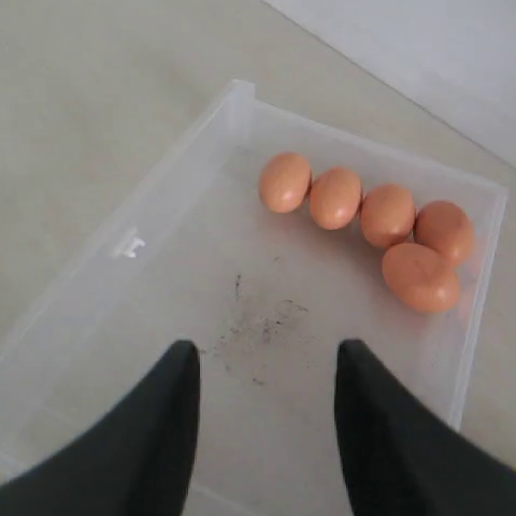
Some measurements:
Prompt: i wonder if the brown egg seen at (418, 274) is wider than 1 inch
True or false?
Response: true

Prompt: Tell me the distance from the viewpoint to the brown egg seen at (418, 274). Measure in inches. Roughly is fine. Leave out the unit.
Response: 15

